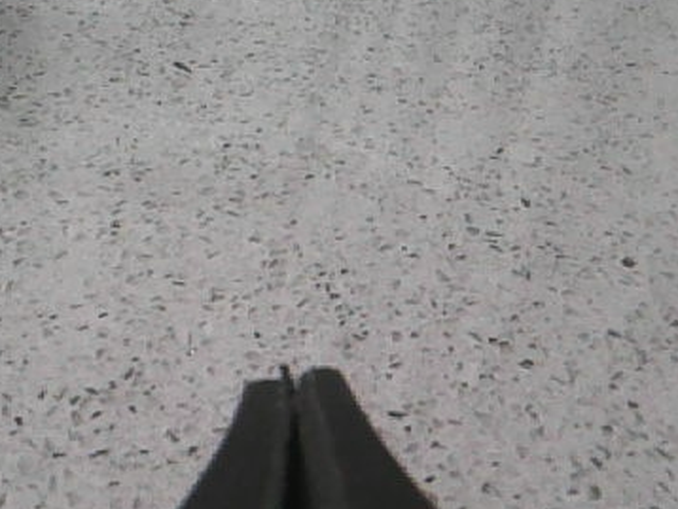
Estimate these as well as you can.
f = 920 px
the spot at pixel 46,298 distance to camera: 18.4 cm.
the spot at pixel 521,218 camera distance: 22.2 cm.
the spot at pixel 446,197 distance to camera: 22.5 cm.
